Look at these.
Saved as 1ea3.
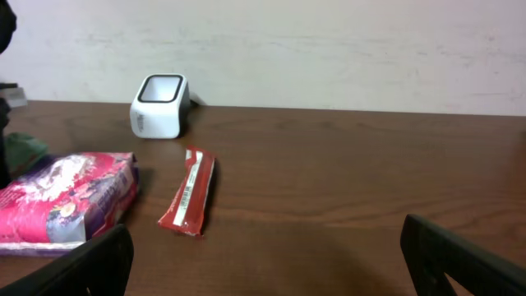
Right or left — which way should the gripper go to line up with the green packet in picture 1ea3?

left

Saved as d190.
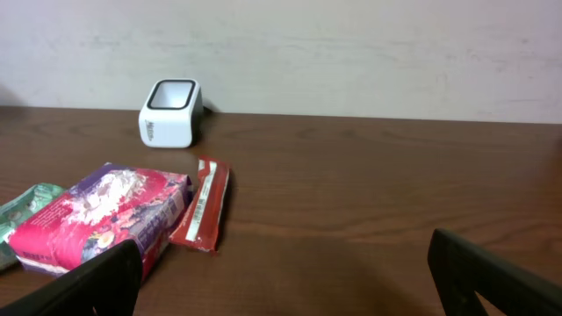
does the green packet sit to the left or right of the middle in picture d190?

left

